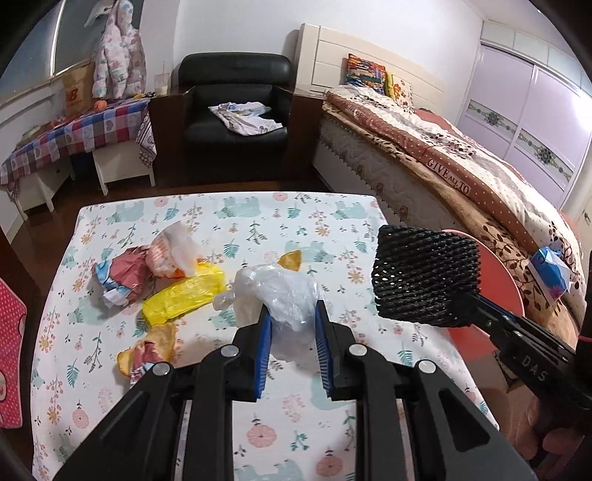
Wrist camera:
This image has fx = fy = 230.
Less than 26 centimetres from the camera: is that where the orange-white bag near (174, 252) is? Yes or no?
yes

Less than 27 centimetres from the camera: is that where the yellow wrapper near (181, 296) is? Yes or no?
yes

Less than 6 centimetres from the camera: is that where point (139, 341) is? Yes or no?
no

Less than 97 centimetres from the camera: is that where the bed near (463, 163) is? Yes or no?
yes

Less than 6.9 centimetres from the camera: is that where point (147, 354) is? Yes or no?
no

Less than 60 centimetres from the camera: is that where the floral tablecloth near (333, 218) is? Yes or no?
yes

